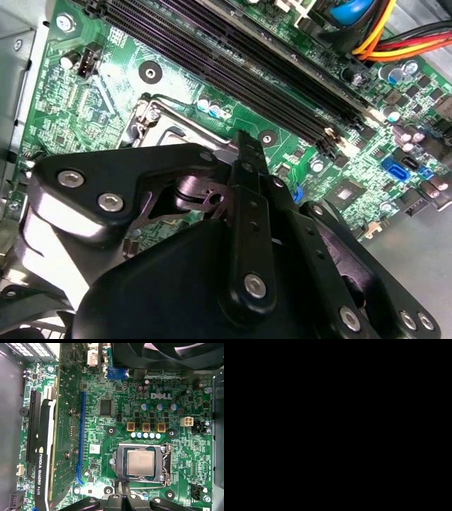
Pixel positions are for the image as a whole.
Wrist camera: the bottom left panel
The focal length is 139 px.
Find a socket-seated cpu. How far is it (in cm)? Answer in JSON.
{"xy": [140, 462], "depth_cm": 16.7}
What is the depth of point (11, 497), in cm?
16.6
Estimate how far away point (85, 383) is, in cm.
18.1
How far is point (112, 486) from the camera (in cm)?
17.1
